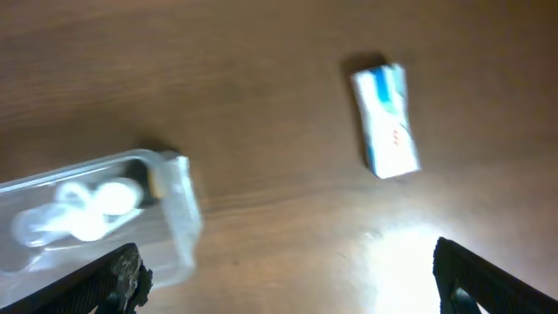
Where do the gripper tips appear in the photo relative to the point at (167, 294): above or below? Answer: above
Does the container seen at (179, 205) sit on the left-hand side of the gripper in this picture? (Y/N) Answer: Y
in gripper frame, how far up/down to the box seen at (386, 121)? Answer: down by 2.5 cm
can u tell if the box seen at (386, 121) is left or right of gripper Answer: right
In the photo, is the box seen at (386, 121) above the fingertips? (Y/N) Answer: Y
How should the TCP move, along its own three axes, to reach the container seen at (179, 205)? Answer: left by 10.7 cm; down by 10.5 cm; forward by 18.4 cm
